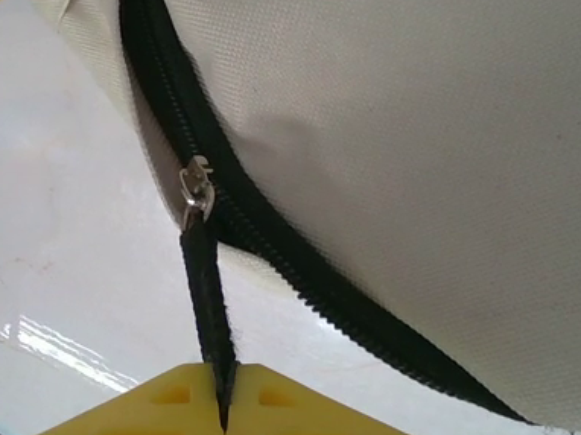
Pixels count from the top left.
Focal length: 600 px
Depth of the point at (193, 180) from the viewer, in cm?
18.8

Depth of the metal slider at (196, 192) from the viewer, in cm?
18.9

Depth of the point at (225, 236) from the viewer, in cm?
19.6

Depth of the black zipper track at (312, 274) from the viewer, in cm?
19.1

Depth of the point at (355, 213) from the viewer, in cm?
18.5

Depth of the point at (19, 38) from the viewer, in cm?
22.1

